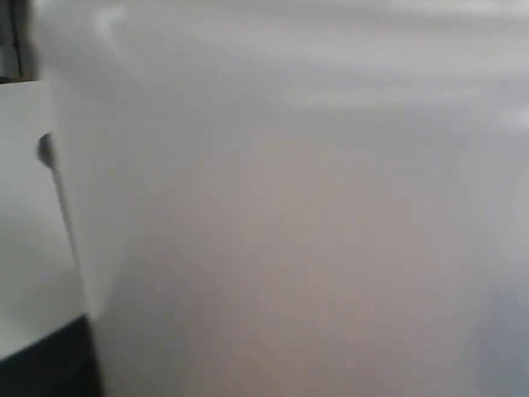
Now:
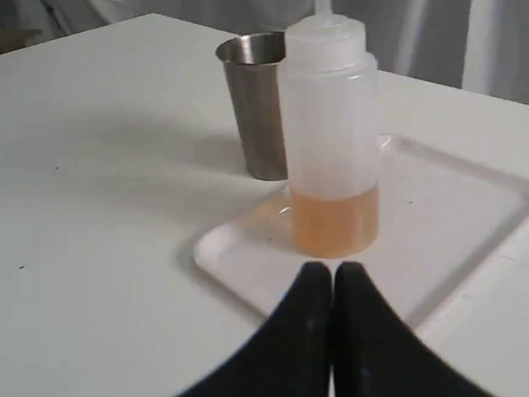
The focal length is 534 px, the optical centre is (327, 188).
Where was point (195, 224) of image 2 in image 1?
out of view
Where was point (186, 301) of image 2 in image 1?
out of view
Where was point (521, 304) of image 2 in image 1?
out of view
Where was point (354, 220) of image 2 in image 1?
out of view
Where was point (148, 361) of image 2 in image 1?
out of view
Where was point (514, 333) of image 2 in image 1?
out of view
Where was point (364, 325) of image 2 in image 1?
on the gripper
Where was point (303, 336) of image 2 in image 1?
on the gripper
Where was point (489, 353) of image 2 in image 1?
out of view
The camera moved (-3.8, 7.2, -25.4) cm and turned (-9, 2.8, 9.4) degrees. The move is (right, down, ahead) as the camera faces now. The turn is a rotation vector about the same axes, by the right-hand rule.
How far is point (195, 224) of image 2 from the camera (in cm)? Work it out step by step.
Match in image 1: out of view, so can't triangulate
Depth ≈ 46.1 cm
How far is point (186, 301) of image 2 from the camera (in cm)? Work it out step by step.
Match in image 1: out of view, so can't triangulate
Depth ≈ 38.0 cm
